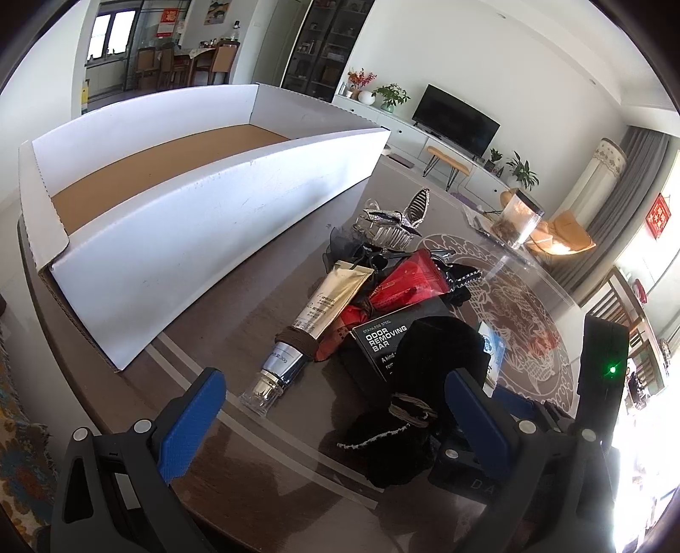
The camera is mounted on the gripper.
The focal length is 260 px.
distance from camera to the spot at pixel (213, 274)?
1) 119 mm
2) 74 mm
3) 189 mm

3

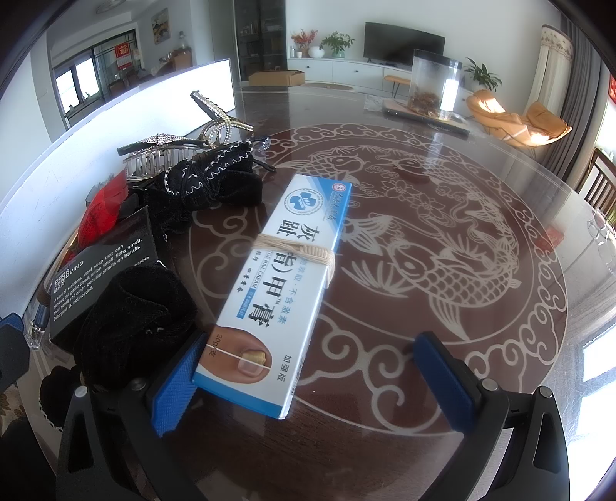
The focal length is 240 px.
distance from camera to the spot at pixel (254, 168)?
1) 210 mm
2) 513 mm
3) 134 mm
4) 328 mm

1

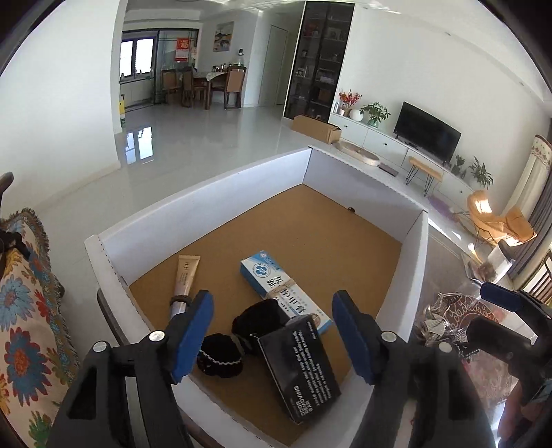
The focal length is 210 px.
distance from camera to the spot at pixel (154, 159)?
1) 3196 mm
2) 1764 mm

2

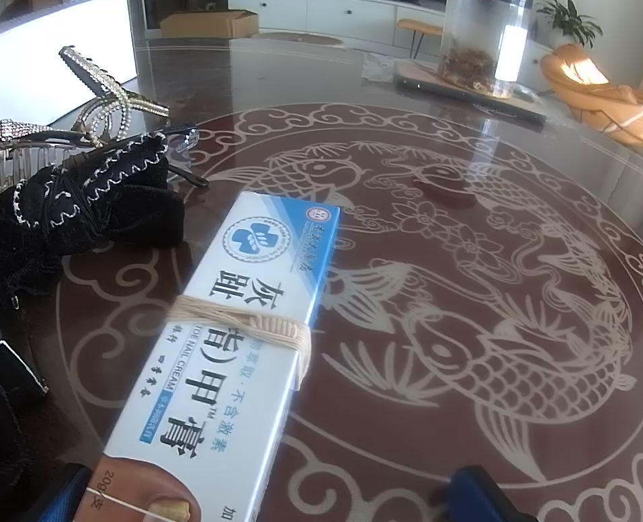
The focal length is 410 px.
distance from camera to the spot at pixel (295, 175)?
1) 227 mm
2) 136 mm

1

